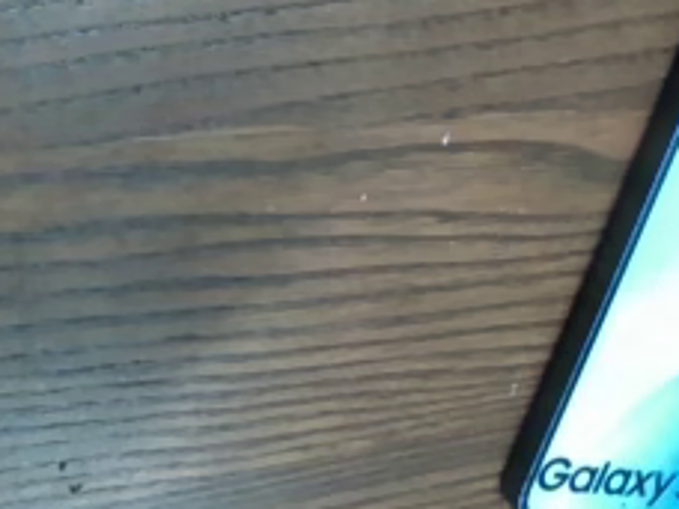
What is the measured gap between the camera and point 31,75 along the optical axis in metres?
0.148

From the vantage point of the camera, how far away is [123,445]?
182mm

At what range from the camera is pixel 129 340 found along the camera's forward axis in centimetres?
17.4

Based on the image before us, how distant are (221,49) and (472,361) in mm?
91

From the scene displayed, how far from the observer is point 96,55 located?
15.2 cm

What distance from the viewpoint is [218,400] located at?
0.188 metres

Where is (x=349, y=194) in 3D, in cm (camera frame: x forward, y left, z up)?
(18.3, -0.1, 1.1)

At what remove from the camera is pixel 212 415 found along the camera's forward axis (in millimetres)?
188

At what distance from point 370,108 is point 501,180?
0.115 ft

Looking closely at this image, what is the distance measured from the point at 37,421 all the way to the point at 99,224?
0.127 ft

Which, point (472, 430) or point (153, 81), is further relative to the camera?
point (472, 430)

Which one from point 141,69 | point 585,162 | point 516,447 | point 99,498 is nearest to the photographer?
point 141,69

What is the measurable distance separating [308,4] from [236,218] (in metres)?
0.040

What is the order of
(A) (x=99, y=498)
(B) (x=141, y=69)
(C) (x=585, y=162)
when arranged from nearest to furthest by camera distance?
(B) (x=141, y=69) → (A) (x=99, y=498) → (C) (x=585, y=162)

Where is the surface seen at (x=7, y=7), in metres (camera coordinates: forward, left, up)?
(0.143, 0.051, 0.038)

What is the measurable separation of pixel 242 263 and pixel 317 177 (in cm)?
2.1

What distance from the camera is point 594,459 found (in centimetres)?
23.1

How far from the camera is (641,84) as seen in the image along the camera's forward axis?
20.5cm

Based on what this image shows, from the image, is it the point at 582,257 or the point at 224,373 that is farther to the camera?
the point at 582,257

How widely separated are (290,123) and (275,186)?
1.2 centimetres

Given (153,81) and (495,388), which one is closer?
(153,81)

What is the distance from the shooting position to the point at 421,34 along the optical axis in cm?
17.7

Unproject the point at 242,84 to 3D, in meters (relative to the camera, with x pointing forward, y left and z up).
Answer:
(0.165, 0.017, 0.029)
